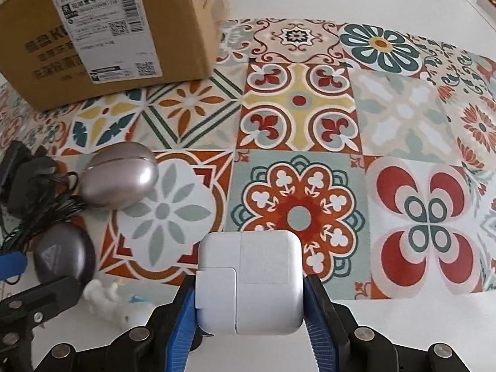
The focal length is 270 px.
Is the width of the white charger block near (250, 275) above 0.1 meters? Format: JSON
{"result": false}
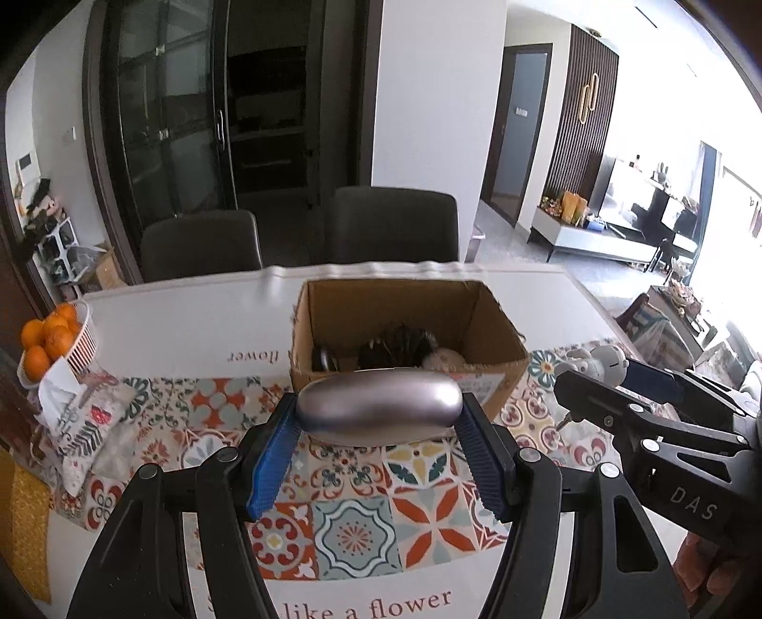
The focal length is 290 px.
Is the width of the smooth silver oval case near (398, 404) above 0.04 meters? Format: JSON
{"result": false}
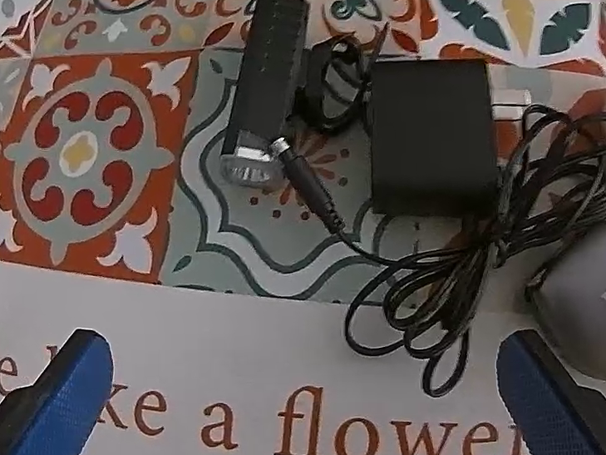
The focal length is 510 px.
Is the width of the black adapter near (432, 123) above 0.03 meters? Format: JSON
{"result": true}
